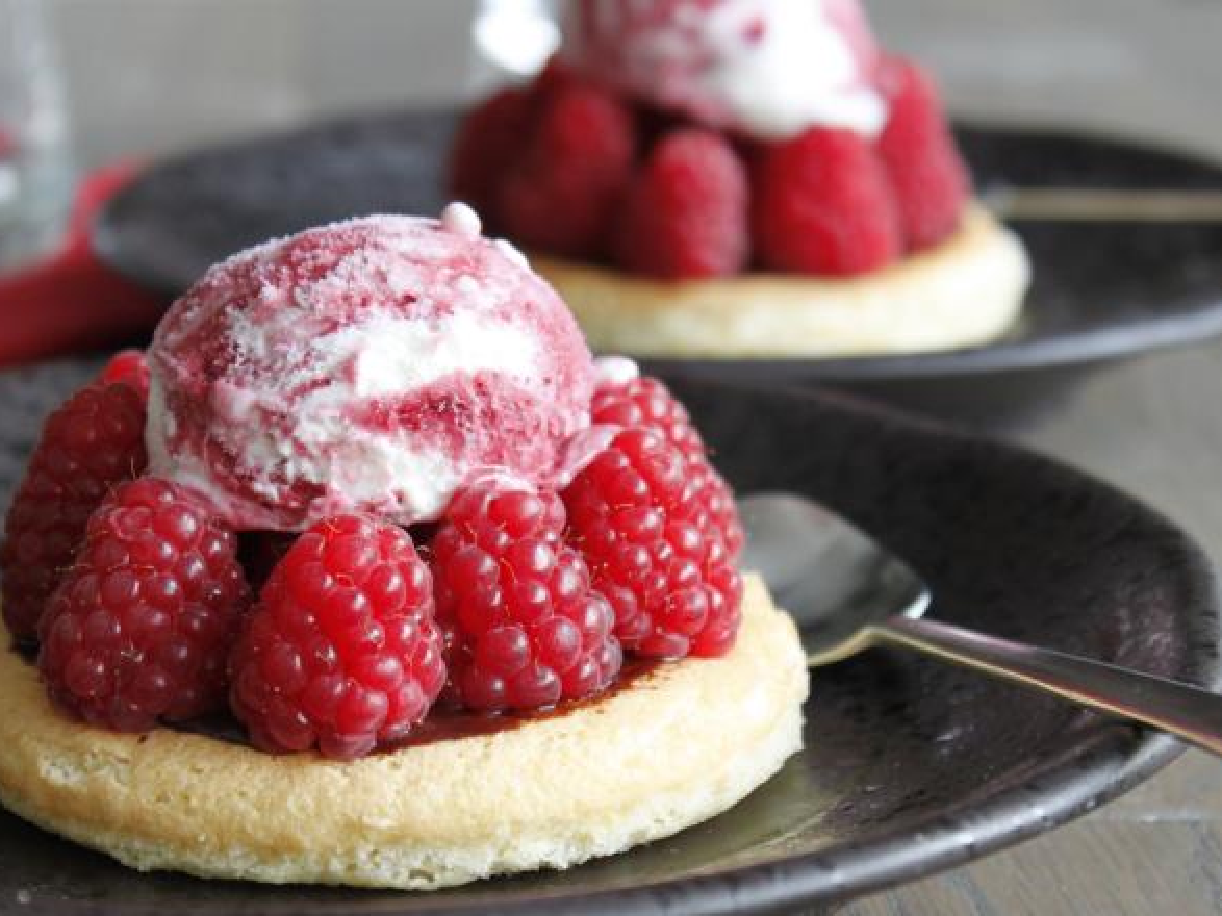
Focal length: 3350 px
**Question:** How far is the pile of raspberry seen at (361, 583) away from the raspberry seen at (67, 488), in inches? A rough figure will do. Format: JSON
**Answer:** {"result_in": 2}

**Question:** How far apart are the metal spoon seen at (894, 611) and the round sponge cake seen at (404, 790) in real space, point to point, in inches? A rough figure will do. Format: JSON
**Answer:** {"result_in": 3}

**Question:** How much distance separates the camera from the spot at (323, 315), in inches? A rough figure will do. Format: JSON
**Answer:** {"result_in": 14}

